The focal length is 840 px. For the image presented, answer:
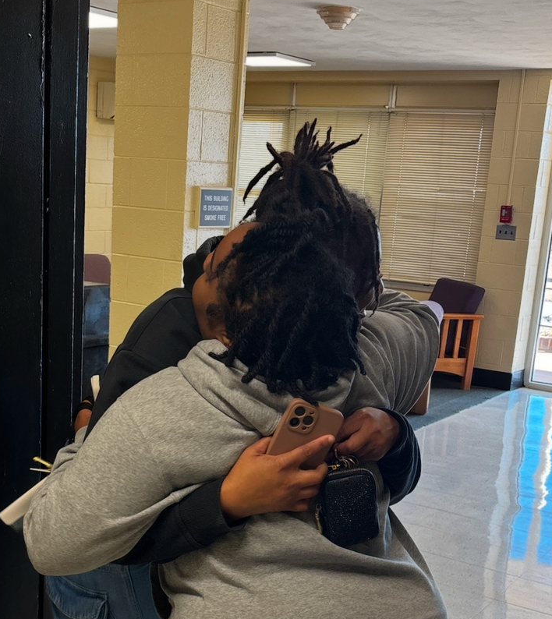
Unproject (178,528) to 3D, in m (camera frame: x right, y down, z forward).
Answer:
(-0.12, 0.26, 1.00)

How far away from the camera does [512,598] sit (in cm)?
336

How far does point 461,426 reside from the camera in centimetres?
593

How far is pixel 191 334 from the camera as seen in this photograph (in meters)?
1.17

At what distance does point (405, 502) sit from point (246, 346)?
361 centimetres

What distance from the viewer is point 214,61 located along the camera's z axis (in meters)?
3.51

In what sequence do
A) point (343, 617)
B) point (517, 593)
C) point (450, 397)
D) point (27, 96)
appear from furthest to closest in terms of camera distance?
point (450, 397)
point (517, 593)
point (27, 96)
point (343, 617)

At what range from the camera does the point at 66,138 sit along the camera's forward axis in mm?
1607

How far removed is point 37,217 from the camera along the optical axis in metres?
1.57

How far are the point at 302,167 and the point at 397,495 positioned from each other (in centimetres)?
48

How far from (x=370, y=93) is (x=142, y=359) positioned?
23.3 feet

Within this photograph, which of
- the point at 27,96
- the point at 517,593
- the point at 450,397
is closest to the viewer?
the point at 27,96

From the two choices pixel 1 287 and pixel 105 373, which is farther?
pixel 1 287

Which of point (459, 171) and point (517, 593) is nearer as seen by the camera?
point (517, 593)

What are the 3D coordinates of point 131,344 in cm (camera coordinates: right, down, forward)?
(-21, 5, 118)

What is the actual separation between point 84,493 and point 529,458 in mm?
4751

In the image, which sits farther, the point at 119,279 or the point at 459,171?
the point at 459,171

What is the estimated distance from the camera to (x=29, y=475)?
166 centimetres

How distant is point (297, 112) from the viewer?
832 centimetres

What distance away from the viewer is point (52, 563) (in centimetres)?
104

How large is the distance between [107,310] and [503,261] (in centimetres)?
439

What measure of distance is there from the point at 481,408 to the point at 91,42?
4.28m

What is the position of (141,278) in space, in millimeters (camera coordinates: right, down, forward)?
(-580, -132, 3568)
